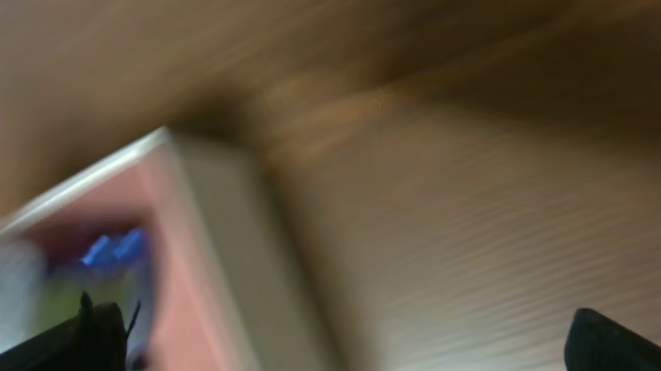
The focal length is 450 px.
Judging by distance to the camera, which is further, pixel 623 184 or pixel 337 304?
pixel 337 304

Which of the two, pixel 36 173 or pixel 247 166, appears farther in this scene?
pixel 36 173

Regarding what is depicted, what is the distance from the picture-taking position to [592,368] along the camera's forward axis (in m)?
0.085

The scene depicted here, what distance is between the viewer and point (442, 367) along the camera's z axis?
25.0 cm

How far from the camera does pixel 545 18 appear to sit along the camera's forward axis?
24.5 centimetres

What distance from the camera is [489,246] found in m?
0.247

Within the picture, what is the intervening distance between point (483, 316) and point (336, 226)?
9.8 cm

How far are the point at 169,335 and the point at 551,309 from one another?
9.38 inches

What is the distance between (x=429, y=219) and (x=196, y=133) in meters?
0.167

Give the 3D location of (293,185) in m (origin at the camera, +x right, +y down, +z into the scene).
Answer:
(-0.023, 0.000, 0.285)

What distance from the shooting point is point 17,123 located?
1.185 ft

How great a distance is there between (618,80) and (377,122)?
0.133m

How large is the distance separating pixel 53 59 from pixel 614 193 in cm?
40.1

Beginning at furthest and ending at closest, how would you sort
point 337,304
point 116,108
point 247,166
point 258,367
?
point 116,108
point 247,166
point 337,304
point 258,367

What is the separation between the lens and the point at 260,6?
0.988ft

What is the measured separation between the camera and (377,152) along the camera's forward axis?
270 mm

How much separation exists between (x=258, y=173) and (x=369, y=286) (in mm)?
100

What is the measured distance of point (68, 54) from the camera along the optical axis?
0.351 m

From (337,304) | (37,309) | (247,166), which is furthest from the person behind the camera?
(247,166)

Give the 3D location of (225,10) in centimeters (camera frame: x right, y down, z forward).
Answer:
(-7.2, -12.1, 30.9)

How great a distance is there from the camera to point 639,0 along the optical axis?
9.11 inches

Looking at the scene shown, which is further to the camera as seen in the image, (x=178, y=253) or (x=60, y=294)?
(x=178, y=253)

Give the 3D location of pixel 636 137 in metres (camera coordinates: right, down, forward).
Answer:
(0.161, -0.025, 0.228)
